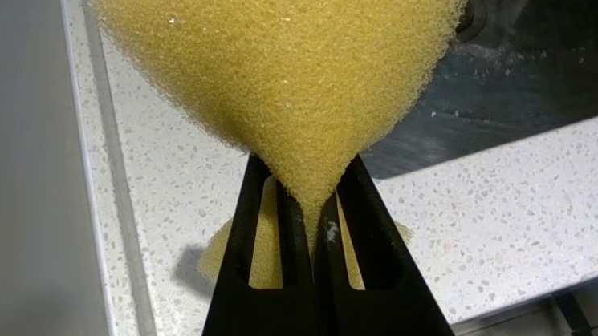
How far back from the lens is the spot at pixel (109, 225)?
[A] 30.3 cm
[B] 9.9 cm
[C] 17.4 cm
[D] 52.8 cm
A
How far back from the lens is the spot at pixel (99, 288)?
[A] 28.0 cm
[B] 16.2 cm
A
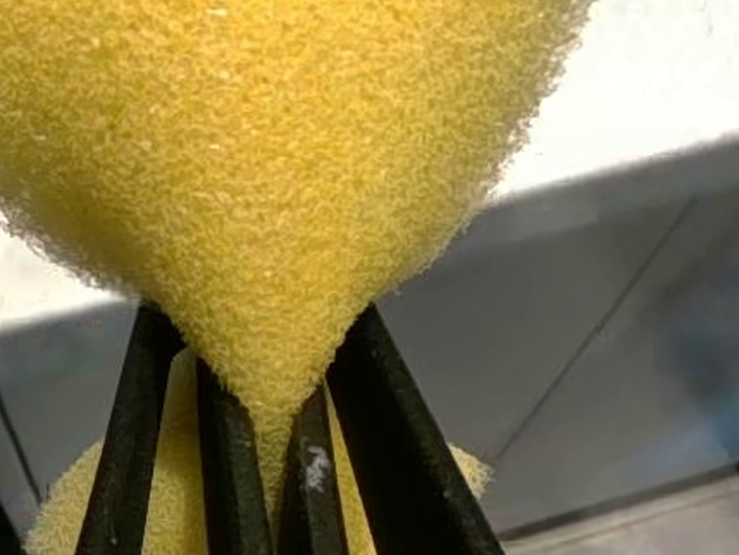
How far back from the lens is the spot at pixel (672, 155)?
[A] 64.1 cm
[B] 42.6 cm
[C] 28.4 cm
B
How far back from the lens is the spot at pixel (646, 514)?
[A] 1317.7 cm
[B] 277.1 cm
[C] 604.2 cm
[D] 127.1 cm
D
